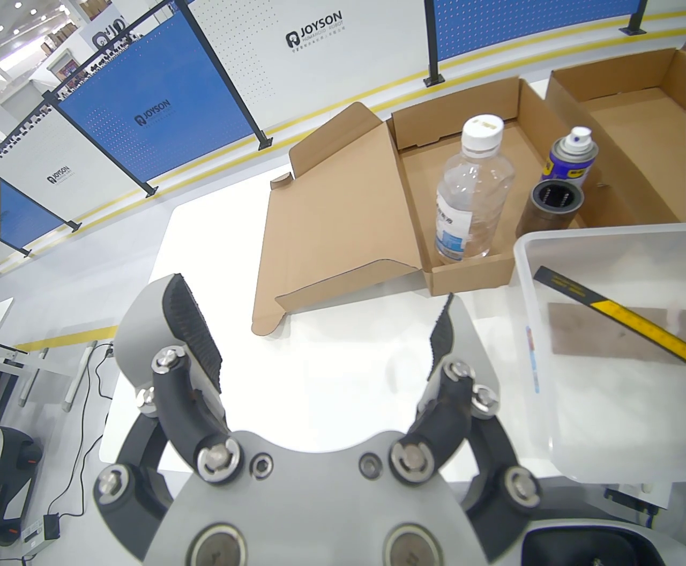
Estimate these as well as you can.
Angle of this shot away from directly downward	32°
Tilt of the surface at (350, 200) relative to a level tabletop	16°
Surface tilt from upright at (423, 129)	8°
